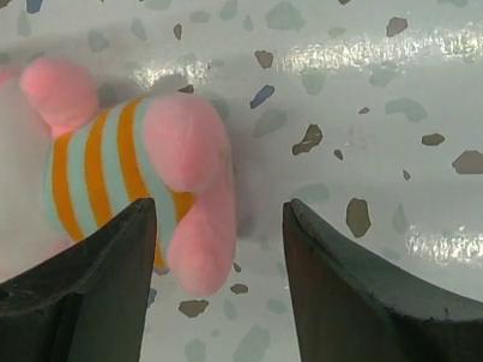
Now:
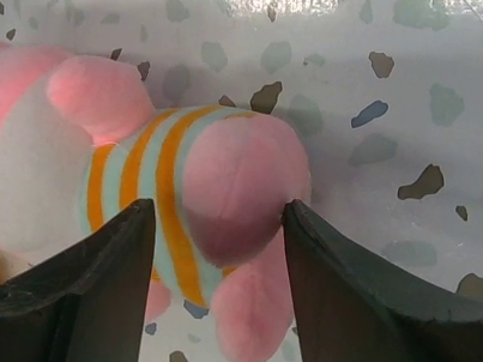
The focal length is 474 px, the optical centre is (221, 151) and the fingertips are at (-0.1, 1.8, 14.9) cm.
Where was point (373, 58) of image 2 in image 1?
[258, 55]
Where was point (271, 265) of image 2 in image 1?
[213, 205]
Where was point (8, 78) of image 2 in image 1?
out of view
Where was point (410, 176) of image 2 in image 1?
[299, 136]
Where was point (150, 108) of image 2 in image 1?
[97, 105]
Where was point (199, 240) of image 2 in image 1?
[160, 186]
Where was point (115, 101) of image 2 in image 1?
[76, 90]
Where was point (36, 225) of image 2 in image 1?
[3, 214]
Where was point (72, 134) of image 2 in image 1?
[35, 126]
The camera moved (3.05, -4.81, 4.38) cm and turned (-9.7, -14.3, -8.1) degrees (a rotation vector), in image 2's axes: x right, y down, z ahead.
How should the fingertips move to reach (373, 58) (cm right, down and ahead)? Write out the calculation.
In image 1: (258, 55)
Lens distortion: small
Without the rotation = (258, 55) rotated by (9.7, 14.3, 8.1) degrees = (408, -25)
Disparity in y = -25 - 58 = -83 px
Pixels from centre = -25 - 151 = -176 px
Depth = (focal length * move down - pixels from centre * move ahead) / disparity = (474 * (-4.81) - (-176) * 4.38) / (-83) = (-2279.94 - (-770.88)) / (-83) = -1509.06 / (-83) = 18.2 cm
Right of the camera = (x - centre x) * depth / focal length = (373 - 221) * 18.2 / 474 = 5.8 cm
Down from the camera = (y - centre y) * depth / focal length = (58 - 151) * 18.2 / 474 = -3.6 cm
From the fingertips = (right, down, depth) - fingertips = (5.8, -3.6, 18.2) - (-0.1, 1.8, 14.9) = (5.9, -5.4, 3.3) cm
Would the fingertips close on that exact spot? no
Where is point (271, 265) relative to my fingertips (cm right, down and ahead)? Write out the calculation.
In image 1: (213, 205)
Lens distortion: small
Without the rotation = (213, 205) rotated by (9.7, 14.3, 8.1) degrees = (331, 132)
Disparity in y = 132 - 265 = -133 px
Pixels from centre = 132 - 151 = -19 px
Depth = (focal length * move down - pixels from centre * move ahead) / disparity = (474 * (-4.81) - (-19) * 4.38) / (-133) = (-2279.94 - (-83.22)) / (-133) = -2196.72 / (-133) = 16.5 cm
Right of the camera = (x - centre x) * depth / focal length = (271 - 221) * 16.5 / 474 = 1.7 cm
Down from the camera = (y - centre y) * depth / focal length = (265 - 151) * 16.5 / 474 = 4.0 cm
From the fingertips = (right, down, depth) - fingertips = (1.7, 4.0, 16.5) - (-0.1, 1.8, 14.9) = (1.8, 2.2, 1.6) cm
Would the fingertips close on that exact spot? no
